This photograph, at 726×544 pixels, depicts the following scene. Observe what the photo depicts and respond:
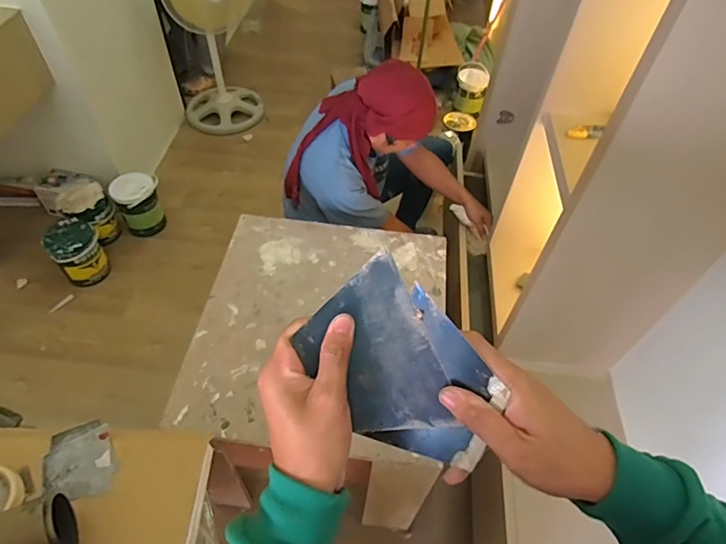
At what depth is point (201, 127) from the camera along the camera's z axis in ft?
8.028

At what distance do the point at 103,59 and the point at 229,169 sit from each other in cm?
65.4

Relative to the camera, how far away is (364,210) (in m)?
1.406

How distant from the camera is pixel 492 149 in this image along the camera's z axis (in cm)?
164.4

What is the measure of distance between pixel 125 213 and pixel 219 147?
58.6 centimetres

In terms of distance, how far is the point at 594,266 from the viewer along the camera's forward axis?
3.523 ft

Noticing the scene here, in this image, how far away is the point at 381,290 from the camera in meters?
0.372

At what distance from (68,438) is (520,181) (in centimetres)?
112.4

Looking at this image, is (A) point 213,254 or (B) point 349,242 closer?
(B) point 349,242

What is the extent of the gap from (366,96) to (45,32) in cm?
121.6

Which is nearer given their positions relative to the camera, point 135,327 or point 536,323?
point 536,323

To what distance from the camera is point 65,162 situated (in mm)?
2041

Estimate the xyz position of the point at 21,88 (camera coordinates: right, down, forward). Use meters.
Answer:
(-1.205, -0.647, 1.681)

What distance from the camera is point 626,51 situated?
0.906 metres

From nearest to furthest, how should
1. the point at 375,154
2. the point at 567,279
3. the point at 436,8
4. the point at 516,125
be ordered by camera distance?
the point at 567,279 < the point at 375,154 < the point at 516,125 < the point at 436,8

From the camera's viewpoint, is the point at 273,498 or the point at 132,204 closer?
the point at 273,498

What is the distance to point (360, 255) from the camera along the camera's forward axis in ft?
4.087

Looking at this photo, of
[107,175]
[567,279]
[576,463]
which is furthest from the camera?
[107,175]

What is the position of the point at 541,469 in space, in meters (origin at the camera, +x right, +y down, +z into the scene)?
(0.117, 0.130, 0.314)

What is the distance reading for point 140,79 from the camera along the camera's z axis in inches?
82.41

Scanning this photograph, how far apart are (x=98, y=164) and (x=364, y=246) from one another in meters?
1.505

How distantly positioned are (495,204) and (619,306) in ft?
1.969

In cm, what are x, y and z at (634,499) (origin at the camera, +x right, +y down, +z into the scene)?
(17.8, 14.9, 31.2)
